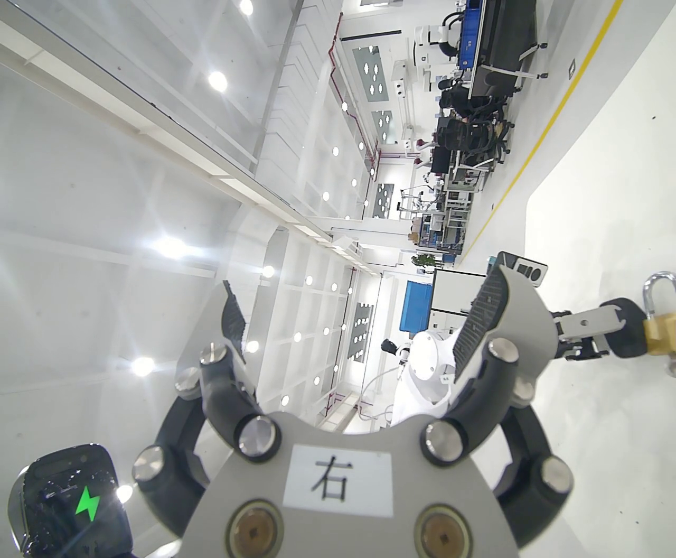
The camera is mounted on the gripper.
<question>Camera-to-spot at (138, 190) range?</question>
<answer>around 2.85 m</answer>
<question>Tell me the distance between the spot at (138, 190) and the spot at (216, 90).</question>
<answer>around 2.04 m</answer>
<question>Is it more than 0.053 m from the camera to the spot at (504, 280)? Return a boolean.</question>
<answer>true</answer>
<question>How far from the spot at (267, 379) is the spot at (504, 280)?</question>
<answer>around 6.03 m</answer>
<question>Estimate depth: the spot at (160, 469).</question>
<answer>around 0.07 m</answer>
